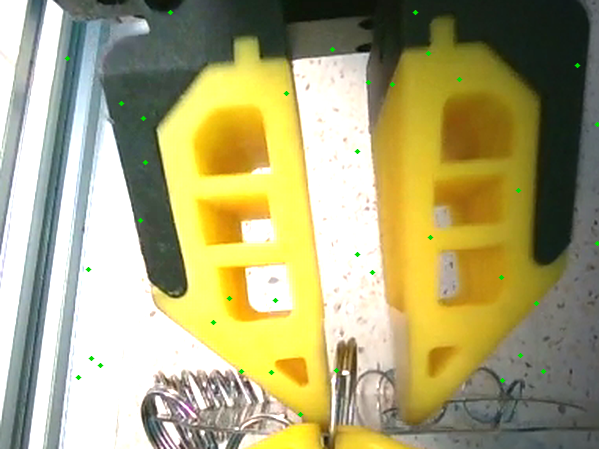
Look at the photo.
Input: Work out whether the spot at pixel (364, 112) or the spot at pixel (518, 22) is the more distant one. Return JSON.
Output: {"result": "spot at pixel (364, 112)"}
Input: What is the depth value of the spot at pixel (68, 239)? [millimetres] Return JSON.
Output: {"result_mm": 281}
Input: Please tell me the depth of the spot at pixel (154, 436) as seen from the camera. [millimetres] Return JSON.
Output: {"result_mm": 247}
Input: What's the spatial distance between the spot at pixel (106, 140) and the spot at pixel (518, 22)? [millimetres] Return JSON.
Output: {"result_mm": 248}
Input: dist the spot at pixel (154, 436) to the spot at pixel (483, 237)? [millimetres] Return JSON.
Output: {"result_mm": 194}
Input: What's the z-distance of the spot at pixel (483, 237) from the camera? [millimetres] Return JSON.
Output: {"result_mm": 94}
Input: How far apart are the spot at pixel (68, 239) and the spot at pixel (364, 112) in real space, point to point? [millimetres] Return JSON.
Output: {"result_mm": 152}
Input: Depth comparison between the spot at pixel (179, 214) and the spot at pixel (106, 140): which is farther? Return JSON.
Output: {"result": "spot at pixel (106, 140)"}
